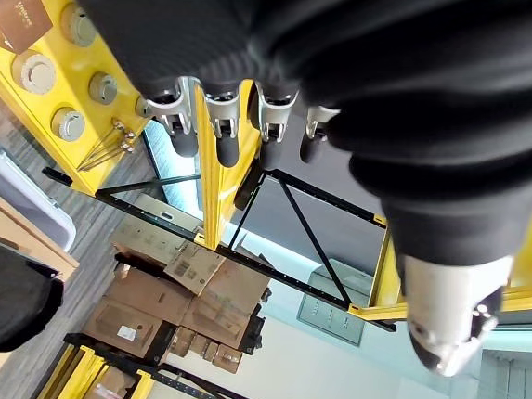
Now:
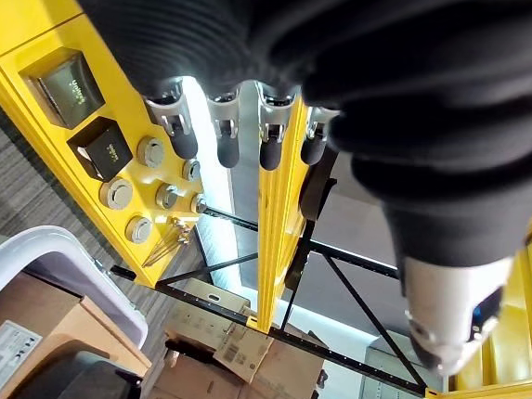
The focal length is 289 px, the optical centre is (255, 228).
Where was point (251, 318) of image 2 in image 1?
[199, 235]
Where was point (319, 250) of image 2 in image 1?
[275, 175]
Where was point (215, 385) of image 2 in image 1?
[166, 296]
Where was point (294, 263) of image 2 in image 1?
[246, 184]
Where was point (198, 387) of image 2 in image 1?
[149, 297]
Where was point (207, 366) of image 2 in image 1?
[159, 280]
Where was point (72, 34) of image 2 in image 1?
out of view
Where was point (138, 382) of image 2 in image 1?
[55, 276]
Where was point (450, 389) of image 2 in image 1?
[370, 305]
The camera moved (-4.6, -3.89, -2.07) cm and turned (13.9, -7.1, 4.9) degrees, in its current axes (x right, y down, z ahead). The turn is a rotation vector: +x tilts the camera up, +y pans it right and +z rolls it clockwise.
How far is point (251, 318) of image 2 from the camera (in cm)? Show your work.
Match in image 1: (199, 235)
Lens distortion: small
With the camera's turn undone = (199, 235) rotated by (-13.9, 7.1, -4.9) degrees = (238, 310)
Parallax in x = 238 − 251 = -13 px
Pixels from centre = 238 − 255 = -17 px
Depth = (focal length × move right − pixels from centre × move ahead) ÷ parallax = (289 × (-4.6) − (-17) × (-2.07)) ÷ (-13) = (-1329.4 − 35.19) ÷ (-13) = -1364.59 ÷ (-13) = 105.0 cm
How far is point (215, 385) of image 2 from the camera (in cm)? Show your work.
Match in image 1: (166, 296)
Lens distortion: small
With the camera's turn undone = (166, 296) rotated by (-13.9, 7.1, -4.9) degrees = (207, 379)
Parallax in x = 207 − 215 = -8 px, too small to triangulate
Depth ≈ 185.8 cm
